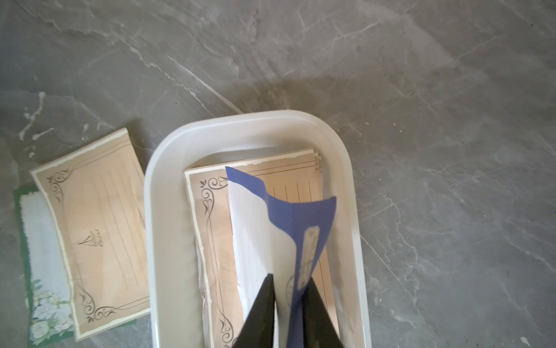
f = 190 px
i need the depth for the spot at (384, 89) approx. 8.5 inches
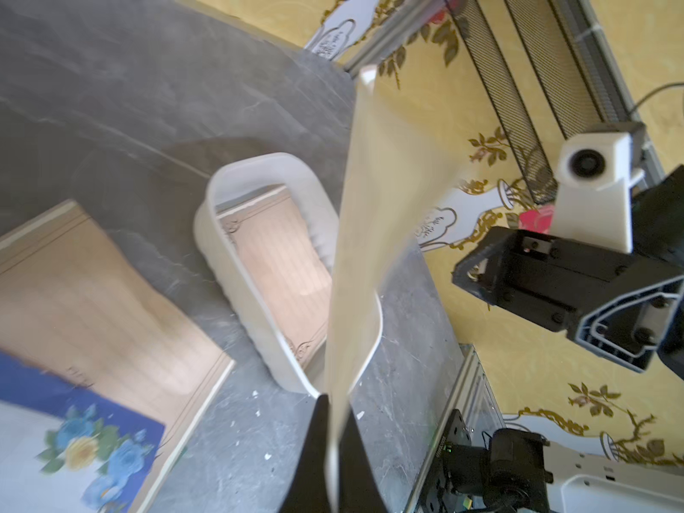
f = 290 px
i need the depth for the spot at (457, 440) approx. 21.0 inches
